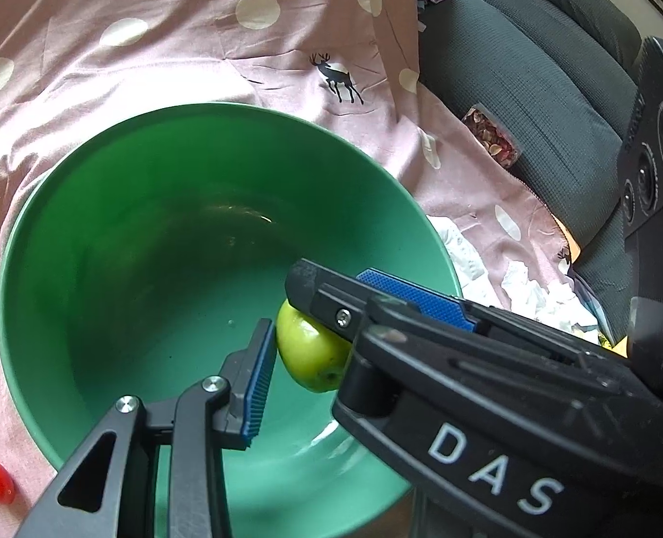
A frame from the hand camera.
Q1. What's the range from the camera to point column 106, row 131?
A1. About 0.100 m

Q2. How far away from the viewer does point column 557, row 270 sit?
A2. About 0.414 m

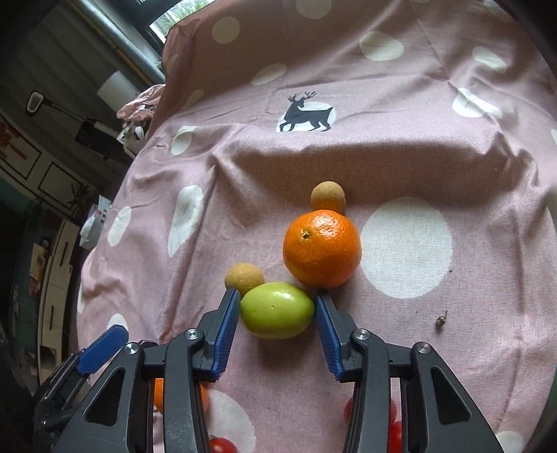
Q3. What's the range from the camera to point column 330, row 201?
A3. About 0.132 m

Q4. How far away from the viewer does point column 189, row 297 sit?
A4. About 0.153 m

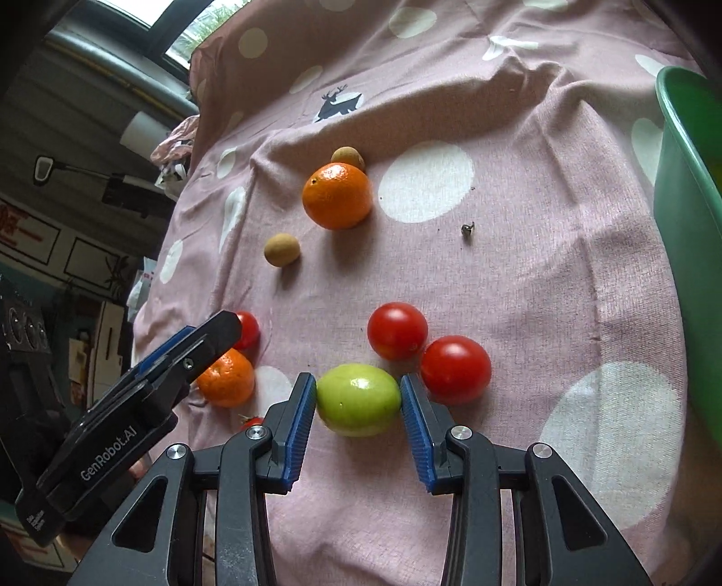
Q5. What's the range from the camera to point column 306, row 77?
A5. About 0.326 m

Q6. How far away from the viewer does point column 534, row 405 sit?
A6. About 0.094 m

